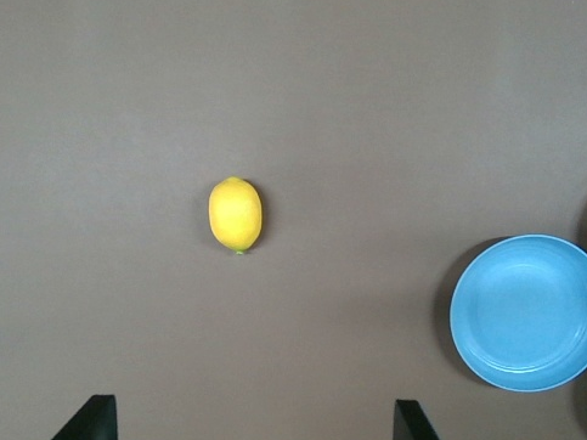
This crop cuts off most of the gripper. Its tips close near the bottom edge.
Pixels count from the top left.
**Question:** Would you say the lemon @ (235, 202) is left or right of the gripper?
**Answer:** left

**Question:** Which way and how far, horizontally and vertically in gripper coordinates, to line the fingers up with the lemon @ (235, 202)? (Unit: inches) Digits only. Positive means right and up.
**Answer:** [-1.9, 3.0]

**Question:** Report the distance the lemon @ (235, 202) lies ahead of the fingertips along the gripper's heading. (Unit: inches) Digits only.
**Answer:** 15.2

